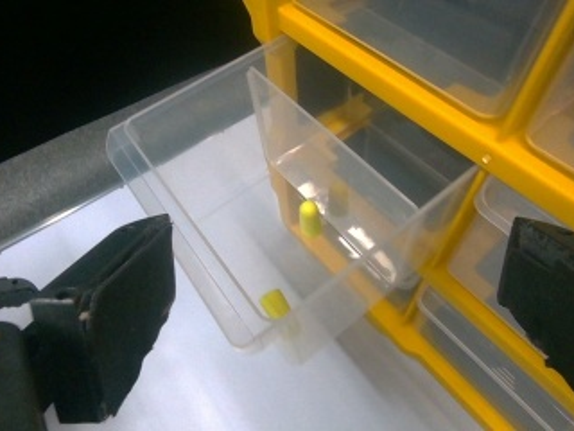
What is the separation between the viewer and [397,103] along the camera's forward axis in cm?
15.5

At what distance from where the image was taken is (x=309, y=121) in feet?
0.568

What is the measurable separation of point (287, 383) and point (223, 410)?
1.99 inches

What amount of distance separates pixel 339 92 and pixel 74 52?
1.048 meters

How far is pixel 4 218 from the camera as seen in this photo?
4.027 feet

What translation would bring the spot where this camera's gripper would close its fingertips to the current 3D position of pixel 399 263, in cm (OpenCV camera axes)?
(3.6, 1.4, 5.2)

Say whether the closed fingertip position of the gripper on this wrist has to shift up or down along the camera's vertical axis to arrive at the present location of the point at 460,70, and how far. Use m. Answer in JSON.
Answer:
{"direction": "up", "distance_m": 0.055}

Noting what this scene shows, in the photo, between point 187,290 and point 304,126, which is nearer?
point 304,126

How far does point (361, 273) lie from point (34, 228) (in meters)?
1.365

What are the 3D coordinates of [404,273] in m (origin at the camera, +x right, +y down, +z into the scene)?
(0.057, 0.028, 0.188)

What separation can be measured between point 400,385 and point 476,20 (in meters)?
0.251

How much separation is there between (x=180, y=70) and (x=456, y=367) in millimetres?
1239

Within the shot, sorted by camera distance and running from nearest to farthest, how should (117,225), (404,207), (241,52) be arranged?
(404,207) < (117,225) < (241,52)

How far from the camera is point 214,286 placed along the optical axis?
0.129 m

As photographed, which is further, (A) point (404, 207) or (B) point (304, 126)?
(B) point (304, 126)

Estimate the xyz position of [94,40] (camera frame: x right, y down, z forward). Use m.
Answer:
(-0.509, -0.463, 1.037)

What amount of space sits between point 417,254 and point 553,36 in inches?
3.88

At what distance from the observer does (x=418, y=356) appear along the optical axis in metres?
0.275

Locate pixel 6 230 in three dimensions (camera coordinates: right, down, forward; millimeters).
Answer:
(-874, 48, 1230)

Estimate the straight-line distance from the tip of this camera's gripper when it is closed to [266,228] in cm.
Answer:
24.3

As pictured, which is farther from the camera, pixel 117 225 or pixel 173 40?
pixel 173 40

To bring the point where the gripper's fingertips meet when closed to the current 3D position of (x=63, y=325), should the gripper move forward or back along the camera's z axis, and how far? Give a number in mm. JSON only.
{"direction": "back", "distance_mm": 52}

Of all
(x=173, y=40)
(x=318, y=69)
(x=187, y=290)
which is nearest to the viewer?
(x=318, y=69)

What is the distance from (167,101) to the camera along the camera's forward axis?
0.590 feet

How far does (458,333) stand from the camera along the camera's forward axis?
0.680 feet

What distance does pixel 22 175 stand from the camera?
1218mm

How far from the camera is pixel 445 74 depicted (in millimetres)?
136
